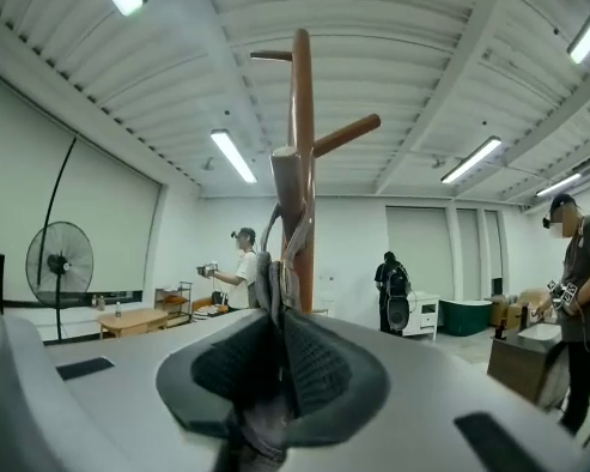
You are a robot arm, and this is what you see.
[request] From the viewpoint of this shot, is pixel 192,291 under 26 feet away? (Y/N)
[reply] Y
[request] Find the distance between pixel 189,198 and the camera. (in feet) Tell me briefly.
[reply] Depth: 13.8 feet.
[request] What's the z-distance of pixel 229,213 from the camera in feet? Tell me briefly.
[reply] Approximately 15.2 feet.
